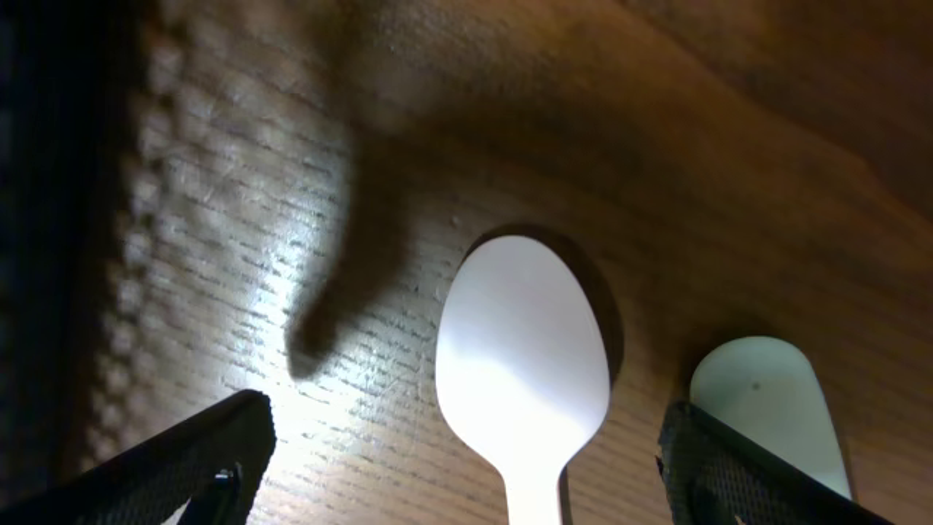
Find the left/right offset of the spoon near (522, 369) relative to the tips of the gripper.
right: 0.012 m

